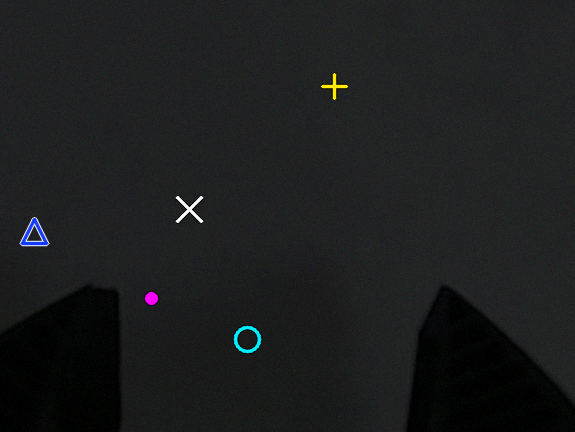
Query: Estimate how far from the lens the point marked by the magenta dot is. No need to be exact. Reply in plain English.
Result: In camera coordinates, the point marked by the magenta dot has a depth of 6 inches.
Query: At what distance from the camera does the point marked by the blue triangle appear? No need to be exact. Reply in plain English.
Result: The range from the camera to the point marked by the blue triangle is 6 inches.
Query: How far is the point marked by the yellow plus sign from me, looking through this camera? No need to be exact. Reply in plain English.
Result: Relative to the camera, the point marked by the yellow plus sign sits at a depth of 6 inches.
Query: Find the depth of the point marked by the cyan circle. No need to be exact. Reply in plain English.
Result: The distance from the camera to the point marked by the cyan circle is 6 inches.
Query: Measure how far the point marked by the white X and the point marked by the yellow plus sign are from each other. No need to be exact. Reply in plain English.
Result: Going straight from the point marked by the white X to the point marked by the yellow plus sign covers 1 inch.
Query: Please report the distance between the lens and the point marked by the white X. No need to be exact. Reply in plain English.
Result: In camera coordinates, the point marked by the white X has a depth of 6 inches.
